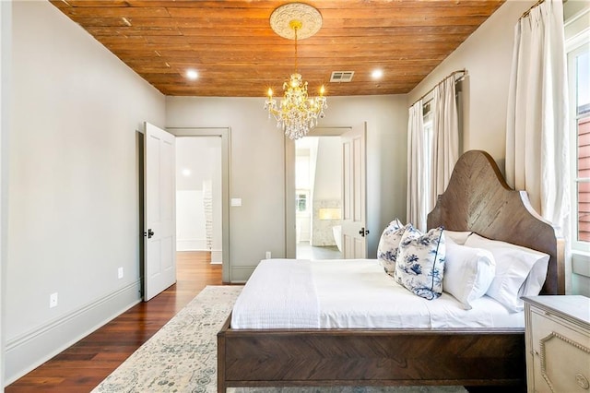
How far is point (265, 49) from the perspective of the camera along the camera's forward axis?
9.55ft

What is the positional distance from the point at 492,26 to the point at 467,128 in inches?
34.4

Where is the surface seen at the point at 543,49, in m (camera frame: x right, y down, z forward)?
(1.58, -0.94, 1.80)

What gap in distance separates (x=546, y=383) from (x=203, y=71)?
12.9 feet

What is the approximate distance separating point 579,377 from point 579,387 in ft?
0.12

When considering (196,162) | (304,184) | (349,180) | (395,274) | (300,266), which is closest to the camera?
(395,274)

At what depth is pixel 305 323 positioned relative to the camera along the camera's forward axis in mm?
1658

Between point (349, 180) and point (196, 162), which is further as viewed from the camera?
point (196, 162)

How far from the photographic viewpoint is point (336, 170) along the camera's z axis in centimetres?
743

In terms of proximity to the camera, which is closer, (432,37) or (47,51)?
(47,51)

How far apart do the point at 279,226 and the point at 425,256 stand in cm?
267

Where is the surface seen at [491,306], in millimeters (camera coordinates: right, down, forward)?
(1173, 656, 1681)

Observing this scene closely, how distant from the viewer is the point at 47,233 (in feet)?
7.32

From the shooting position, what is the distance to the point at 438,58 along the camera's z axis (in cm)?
316

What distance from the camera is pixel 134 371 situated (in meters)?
2.05

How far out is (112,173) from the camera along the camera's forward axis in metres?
3.05

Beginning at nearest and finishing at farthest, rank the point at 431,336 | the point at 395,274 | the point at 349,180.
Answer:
the point at 431,336 → the point at 395,274 → the point at 349,180

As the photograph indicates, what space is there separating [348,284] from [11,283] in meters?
2.34

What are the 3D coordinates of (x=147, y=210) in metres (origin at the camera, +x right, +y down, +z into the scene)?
(-1.84, 0.18, 3.51)

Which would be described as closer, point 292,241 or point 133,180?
point 133,180

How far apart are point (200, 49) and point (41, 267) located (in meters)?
2.40

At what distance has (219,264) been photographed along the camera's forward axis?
18.1 ft

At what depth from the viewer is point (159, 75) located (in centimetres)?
354
